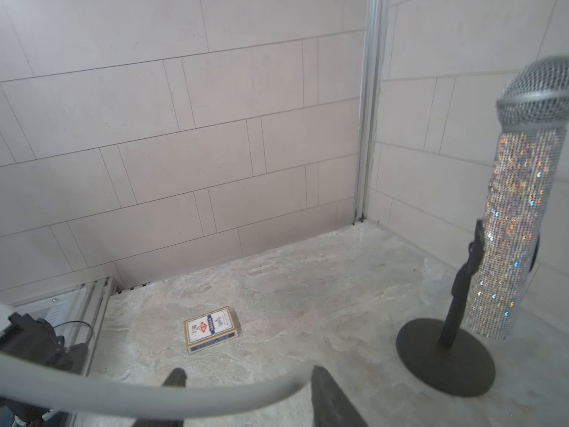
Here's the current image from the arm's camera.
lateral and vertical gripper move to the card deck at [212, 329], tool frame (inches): 3 left, 10 down
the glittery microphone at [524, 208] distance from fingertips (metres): 0.27
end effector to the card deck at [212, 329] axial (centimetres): 28
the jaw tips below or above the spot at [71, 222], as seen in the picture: below
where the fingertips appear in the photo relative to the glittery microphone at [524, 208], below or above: below
